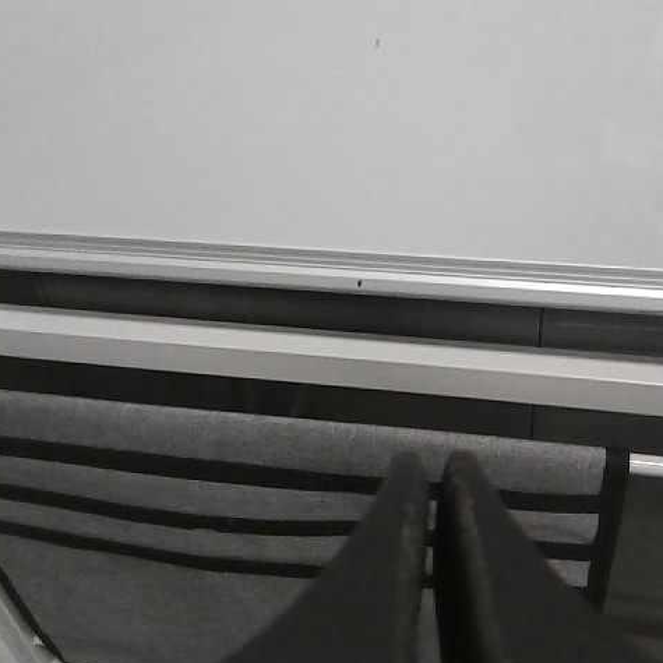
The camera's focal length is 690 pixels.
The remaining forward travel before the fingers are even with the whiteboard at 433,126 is 15.0 centimetres.
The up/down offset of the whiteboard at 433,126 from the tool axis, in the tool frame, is 4.7 centimetres up.
